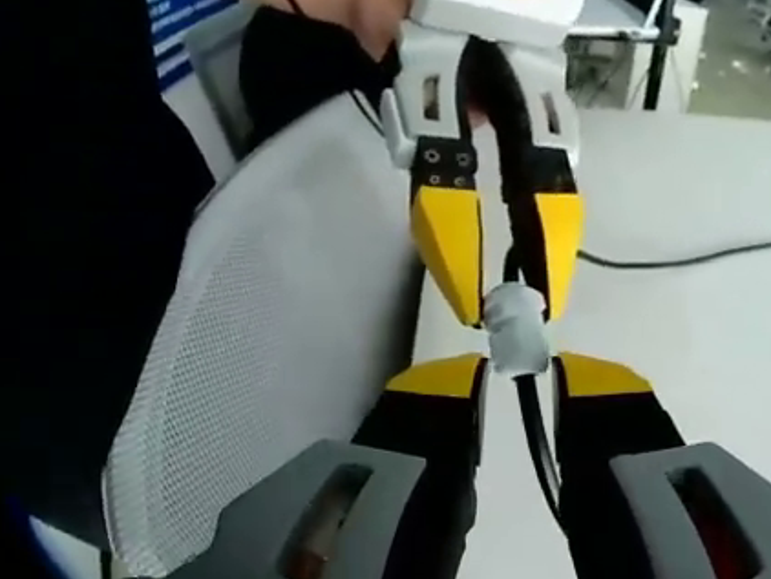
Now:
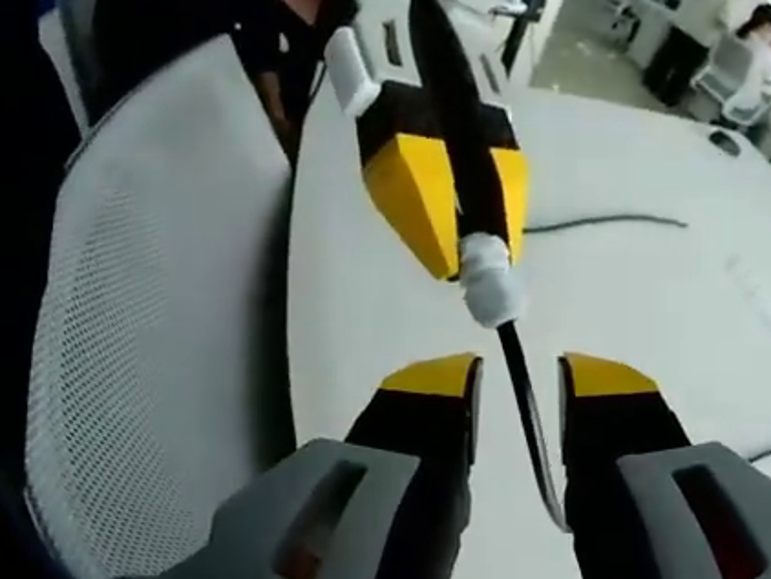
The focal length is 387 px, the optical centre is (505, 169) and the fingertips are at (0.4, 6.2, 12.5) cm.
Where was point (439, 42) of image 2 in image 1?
[491, 89]
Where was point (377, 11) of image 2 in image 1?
[420, 68]
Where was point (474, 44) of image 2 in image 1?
[536, 85]
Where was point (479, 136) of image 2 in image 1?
[526, 181]
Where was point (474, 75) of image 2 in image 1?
[530, 118]
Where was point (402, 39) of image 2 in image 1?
[446, 92]
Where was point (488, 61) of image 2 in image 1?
[553, 100]
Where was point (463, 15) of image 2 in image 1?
[526, 56]
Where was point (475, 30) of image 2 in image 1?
[540, 69]
